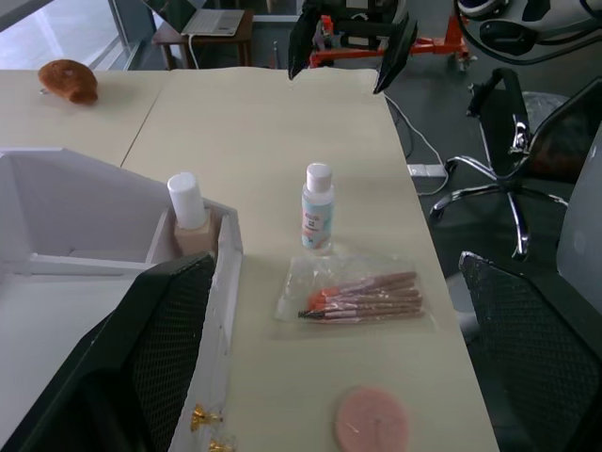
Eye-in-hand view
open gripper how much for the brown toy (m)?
Roughly 0.089 meters.
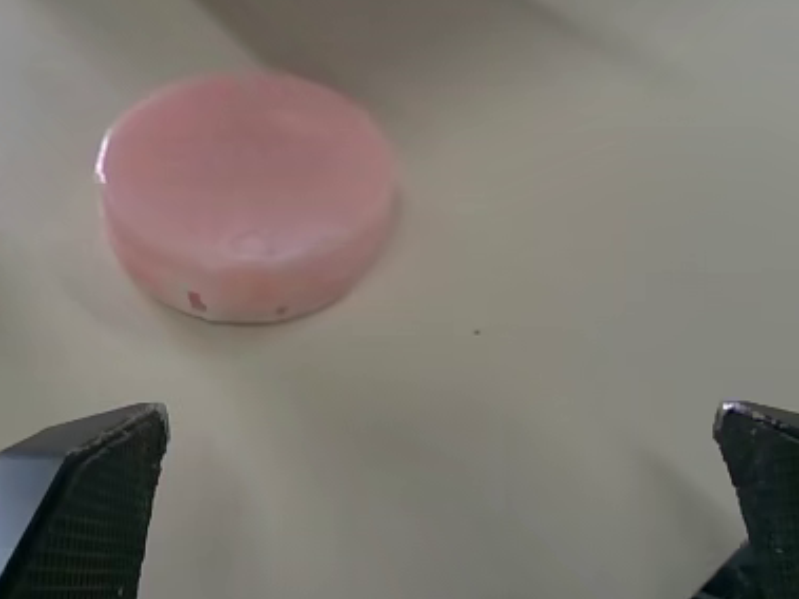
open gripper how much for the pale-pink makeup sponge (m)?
Roughly 0.053 meters.
